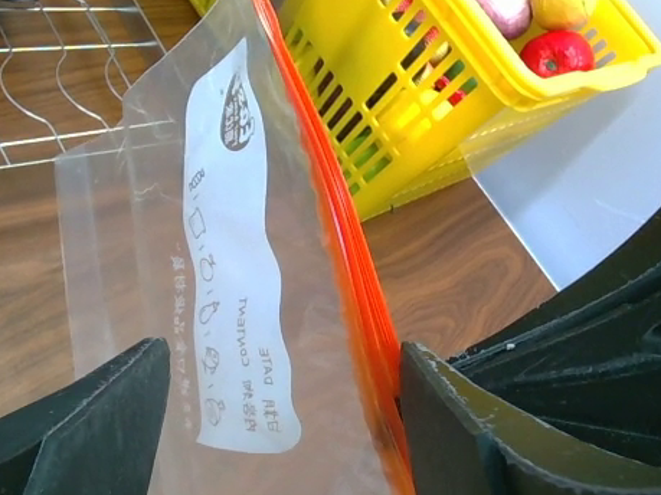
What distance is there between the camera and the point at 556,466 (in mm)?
73

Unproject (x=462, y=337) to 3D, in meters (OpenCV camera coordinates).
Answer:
(0.133, 0.091, 0.569)

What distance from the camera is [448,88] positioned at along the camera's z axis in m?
0.40

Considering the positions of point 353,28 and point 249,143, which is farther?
point 353,28

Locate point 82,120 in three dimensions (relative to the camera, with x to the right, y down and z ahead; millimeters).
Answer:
(-205, -105, 458)

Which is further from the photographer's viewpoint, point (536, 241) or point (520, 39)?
point (536, 241)

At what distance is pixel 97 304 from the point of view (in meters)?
0.38

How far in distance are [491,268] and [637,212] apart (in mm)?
188

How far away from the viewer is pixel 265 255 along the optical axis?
192 mm

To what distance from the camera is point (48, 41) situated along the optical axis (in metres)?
0.48

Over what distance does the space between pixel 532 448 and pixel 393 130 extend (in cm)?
39.1

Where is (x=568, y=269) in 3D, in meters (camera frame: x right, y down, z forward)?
(0.314, 0.030, 0.748)

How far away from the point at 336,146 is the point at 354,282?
0.37m

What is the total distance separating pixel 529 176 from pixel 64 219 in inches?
22.54

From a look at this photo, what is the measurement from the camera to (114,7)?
53.7cm

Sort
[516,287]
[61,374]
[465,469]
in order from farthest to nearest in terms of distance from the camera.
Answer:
1. [516,287]
2. [61,374]
3. [465,469]

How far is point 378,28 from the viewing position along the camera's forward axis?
1.399 feet

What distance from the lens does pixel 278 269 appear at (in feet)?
0.61

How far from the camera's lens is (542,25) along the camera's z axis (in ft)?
1.92

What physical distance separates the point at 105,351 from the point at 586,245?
0.60 metres

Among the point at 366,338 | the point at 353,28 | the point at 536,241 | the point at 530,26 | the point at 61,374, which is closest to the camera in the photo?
the point at 366,338

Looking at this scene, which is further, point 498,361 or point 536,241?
point 536,241

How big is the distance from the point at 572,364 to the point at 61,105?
17.68 inches
